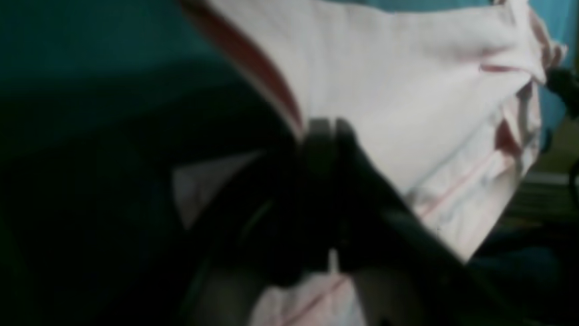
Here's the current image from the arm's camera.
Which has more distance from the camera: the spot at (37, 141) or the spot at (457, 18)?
the spot at (457, 18)

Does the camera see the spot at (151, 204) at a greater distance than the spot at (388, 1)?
no

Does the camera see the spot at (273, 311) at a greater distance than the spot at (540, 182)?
no

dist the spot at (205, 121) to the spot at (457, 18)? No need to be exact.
about 280 mm

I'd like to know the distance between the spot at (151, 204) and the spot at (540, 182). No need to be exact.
about 1087 mm

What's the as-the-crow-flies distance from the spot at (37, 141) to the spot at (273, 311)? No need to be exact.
about 135 mm

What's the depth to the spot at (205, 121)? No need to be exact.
about 160 mm

